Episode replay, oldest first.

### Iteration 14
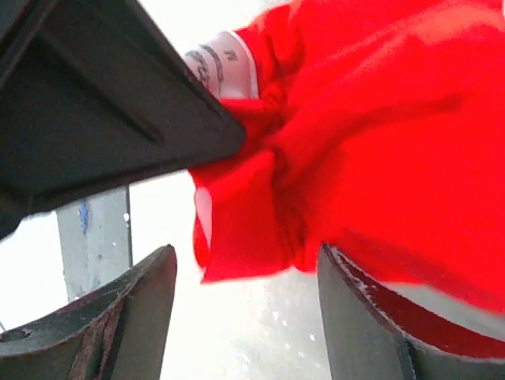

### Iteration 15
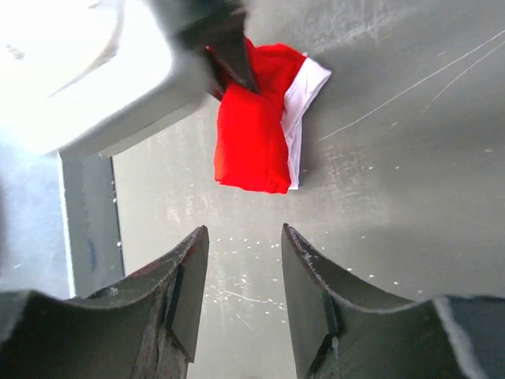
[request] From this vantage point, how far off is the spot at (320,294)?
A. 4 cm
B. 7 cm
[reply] B.
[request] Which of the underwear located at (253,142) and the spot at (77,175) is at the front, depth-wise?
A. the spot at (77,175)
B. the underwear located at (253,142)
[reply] B.
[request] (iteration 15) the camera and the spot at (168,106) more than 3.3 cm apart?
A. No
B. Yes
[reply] B.
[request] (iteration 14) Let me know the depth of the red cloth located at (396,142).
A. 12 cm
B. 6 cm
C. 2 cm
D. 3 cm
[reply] A.
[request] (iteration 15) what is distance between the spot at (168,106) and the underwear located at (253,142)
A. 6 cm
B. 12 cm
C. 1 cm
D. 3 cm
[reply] B.
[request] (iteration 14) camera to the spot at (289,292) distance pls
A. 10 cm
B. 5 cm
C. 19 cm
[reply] C.
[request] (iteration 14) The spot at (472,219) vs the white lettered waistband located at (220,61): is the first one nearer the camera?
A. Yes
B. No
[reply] A.
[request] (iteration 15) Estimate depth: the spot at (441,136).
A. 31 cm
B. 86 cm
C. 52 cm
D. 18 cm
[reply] D.
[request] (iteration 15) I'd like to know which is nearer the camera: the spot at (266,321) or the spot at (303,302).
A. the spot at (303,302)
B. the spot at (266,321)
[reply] A.
